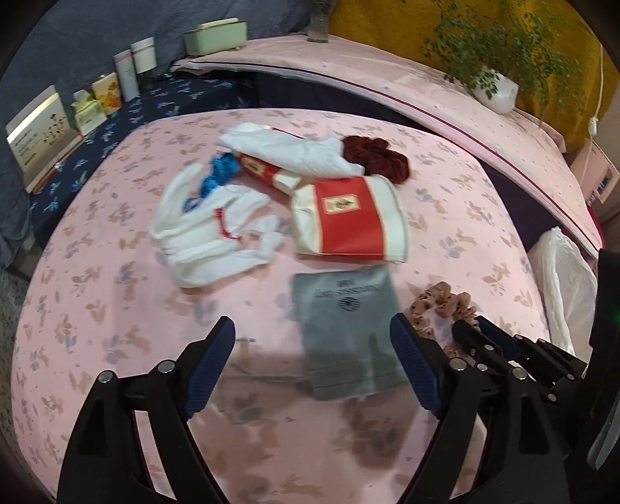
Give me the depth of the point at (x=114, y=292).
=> From the viewpoint of this photo, the point at (x=114, y=292) is 16.4 cm away.
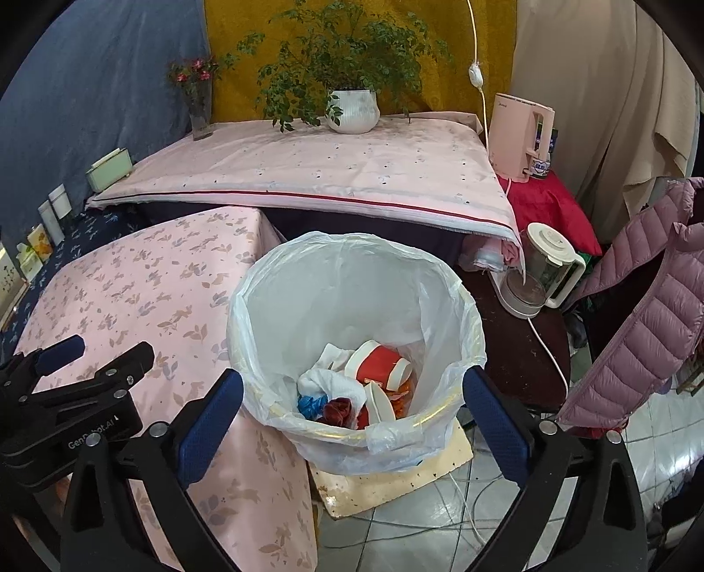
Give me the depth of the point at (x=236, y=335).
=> From the viewpoint of this photo, the point at (x=236, y=335) is 24.0 cm away.
